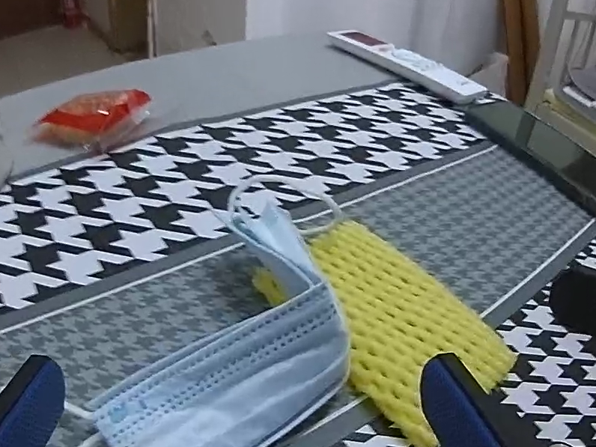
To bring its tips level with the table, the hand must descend 0.053 m.
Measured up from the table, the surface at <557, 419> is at 0.000 m.
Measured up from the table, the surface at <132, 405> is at 0.022 m.
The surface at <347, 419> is 0.000 m above the table.
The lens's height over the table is 0.164 m.
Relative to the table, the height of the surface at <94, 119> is 0.022 m.
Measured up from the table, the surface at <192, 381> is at 0.027 m.
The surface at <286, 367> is 0.030 m above the table.
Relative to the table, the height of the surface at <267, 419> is 0.017 m.
